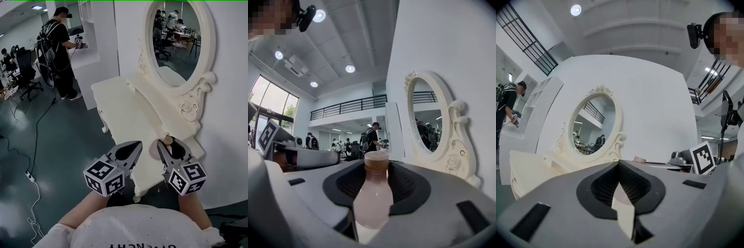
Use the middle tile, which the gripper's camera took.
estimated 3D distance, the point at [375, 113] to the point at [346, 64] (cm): 373.3
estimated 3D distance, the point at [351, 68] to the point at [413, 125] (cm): 455.6
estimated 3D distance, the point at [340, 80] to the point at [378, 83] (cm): 278.2
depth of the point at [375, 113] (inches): 155.0
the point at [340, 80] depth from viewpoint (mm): 4769
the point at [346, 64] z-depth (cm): 382.7
